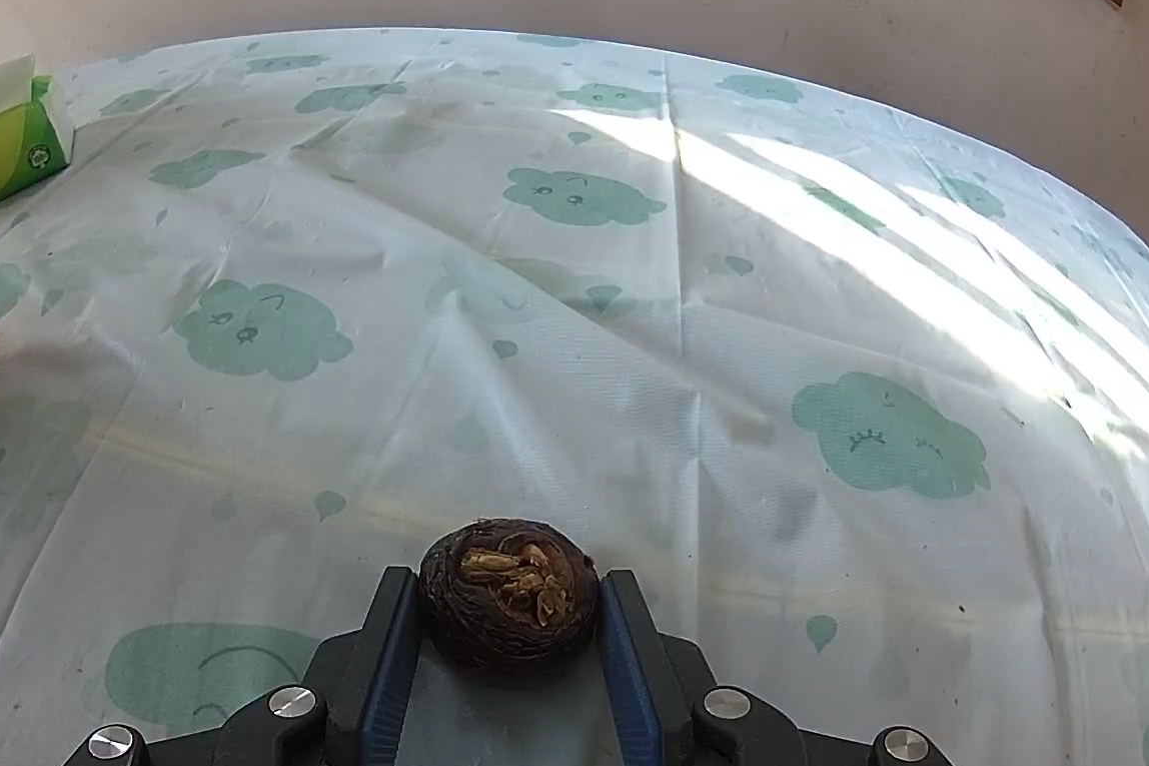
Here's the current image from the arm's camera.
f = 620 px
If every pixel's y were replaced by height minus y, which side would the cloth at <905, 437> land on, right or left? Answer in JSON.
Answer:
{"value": "right"}
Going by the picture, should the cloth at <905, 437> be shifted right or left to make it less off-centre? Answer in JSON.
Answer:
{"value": "left"}
